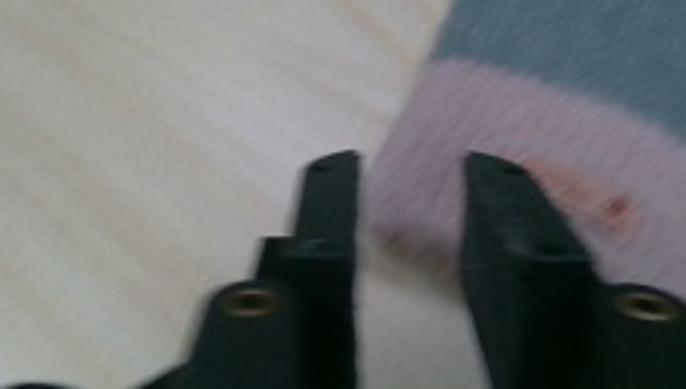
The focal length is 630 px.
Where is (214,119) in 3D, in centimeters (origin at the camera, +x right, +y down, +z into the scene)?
(-3.4, -2.0, 16.8)

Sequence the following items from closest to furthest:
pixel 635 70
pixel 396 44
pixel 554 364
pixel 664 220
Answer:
pixel 554 364
pixel 664 220
pixel 635 70
pixel 396 44

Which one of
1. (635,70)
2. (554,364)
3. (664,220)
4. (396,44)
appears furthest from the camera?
(396,44)

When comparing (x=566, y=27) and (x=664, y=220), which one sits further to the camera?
(x=566, y=27)

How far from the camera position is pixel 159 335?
0.464 ft

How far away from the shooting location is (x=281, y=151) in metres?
0.163

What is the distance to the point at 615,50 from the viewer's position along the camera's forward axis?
0.525 ft

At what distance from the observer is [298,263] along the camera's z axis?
0.241 feet

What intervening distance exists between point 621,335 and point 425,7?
0.140m

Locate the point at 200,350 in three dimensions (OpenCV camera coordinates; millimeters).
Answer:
(-14, 15, 63)

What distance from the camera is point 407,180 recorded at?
140mm

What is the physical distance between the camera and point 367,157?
6.37 inches

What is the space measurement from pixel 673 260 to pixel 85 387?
126 millimetres

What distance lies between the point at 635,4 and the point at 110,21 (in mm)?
152

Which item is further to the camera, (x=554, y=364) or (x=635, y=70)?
(x=635, y=70)

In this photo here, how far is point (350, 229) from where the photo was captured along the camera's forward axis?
0.079m

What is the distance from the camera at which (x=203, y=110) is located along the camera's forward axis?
0.557 ft

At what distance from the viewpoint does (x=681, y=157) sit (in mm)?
141

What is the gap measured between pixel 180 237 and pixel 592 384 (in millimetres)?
107

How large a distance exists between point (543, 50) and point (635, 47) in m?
0.025

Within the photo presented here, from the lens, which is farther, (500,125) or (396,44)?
(396,44)

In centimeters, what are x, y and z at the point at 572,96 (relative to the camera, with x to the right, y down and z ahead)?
(5.6, -2.4, 15.0)
